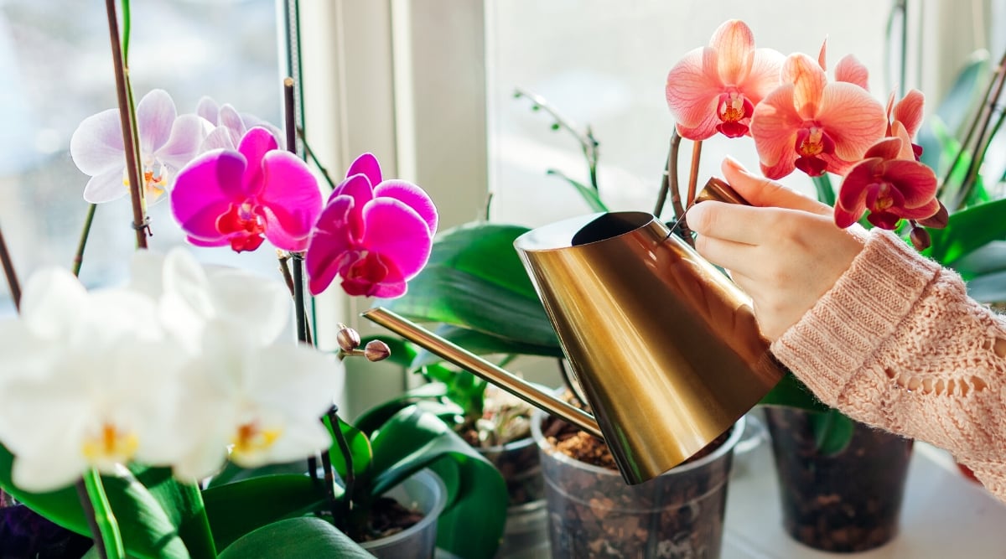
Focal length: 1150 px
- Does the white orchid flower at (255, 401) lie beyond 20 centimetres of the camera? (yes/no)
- Yes
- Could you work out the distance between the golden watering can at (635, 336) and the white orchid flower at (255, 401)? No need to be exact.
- 27 centimetres
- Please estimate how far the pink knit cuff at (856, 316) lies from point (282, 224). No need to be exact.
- 37 centimetres
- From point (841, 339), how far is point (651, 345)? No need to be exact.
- 13 centimetres
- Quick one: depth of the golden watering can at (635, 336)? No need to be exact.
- 71 centimetres
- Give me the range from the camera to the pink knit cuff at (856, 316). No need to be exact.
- 74 centimetres
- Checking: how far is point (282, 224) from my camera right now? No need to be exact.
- 66 centimetres
